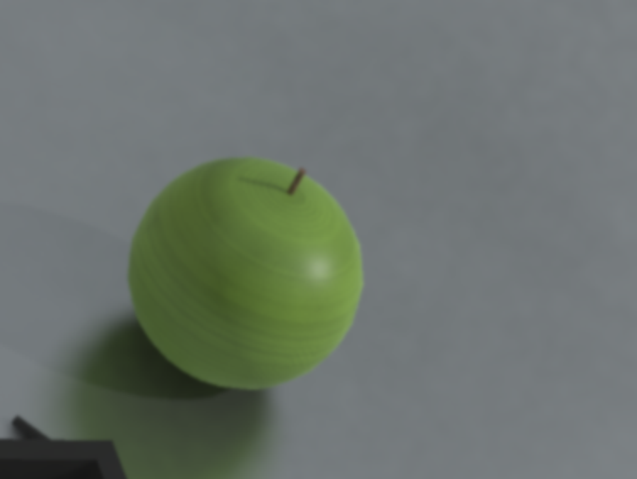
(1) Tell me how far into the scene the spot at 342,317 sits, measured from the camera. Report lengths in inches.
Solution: About 25.2 inches.
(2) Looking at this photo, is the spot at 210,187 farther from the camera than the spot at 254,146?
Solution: No.
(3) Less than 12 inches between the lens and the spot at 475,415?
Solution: No.
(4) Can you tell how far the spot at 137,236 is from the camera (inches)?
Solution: About 25.4 inches.
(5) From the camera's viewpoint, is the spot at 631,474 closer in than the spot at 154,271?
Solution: No.
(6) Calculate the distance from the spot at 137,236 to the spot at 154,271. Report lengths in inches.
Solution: About 0.8 inches.
